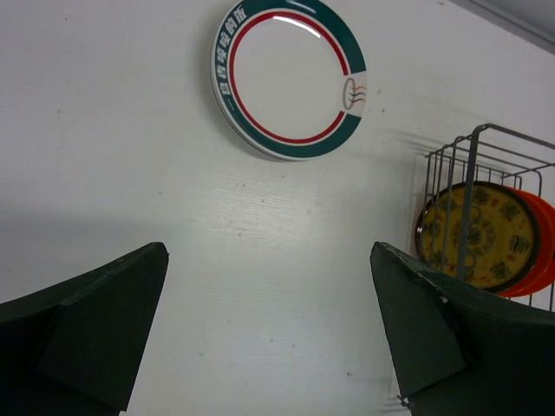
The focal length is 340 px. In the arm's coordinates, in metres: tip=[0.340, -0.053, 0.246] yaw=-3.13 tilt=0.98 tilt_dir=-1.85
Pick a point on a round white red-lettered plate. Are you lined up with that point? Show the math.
Round white red-lettered plate: at (288, 64)
Where the gripper would land if it went straight down: (189, 234)
Error right in the image ≈ 0.117 m
Error up in the image ≈ 0.210 m
Image right, in the arm's axes = (cos(yaw), sin(yaw)) = (cos(-3.13), sin(-3.13)) = (-1.000, -0.012)
Image up, in the arm's axes = (-sin(yaw), cos(yaw)) = (0.012, -1.000)
Move = error right × image right + error up × image up = 0.117 × (-1.000, -0.012) + 0.210 × (0.012, -1.000) = (-0.114, -0.211) m
Target = tip + move = (0.340, -0.053) + (-0.114, -0.211) = (0.226, -0.264) m
Length of the move = √((-0.114)² + (-0.211)²) = 0.240 m
Lined up (within 0.02 m)? 0.240 ≥ 0.02, so no
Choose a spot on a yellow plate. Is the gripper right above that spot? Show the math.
Yellow plate: at (504, 231)
Where the gripper would land if it went straight down: (189, 234)
Error right in the image ≈ 0.368 m
Error up in the image ≈ 0.000 m
Image right, in the arm's axes = (cos(yaw), sin(yaw)) = (cos(-3.13), sin(-3.13)) = (-1.000, -0.012)
Image up, in the arm's axes = (-sin(yaw), cos(yaw)) = (0.012, -1.000)
Move = error right × image right + error up × image up = 0.368 × (-1.000, -0.012) + 0.000 × (0.012, -1.000) = (-0.368, -0.004) m
Target = tip + move = (0.340, -0.053) + (-0.368, -0.004) = (-0.028, -0.057) m
Length of the move = √((-0.368)² + (-0.004)²) = 0.368 m
Lined up (within 0.02 m)? 0.368 ≥ 0.02, so no
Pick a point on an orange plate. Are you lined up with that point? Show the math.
Orange plate: at (521, 289)
Where the gripper would land if it went straight down: (189, 234)
Error right in the image ≈ 0.378 m
Error up in the image ≈ -0.071 m
Image right, in the arm's axes = (cos(yaw), sin(yaw)) = (cos(-3.13), sin(-3.13)) = (-1.000, -0.012)
Image up, in the arm's axes = (-sin(yaw), cos(yaw)) = (0.012, -1.000)
Move = error right × image right + error up × image up = 0.378 × (-1.000, -0.012) + (-0.071) × (0.012, -1.000) = (-0.379, 0.066) m
Target = tip + move = (0.340, -0.053) + (-0.379, 0.066) = (-0.039, 0.013) m
Length of the move = √((-0.379)² + 0.066²) = 0.385 m
Lined up (within 0.02 m)? 0.385 ≥ 0.02, so no
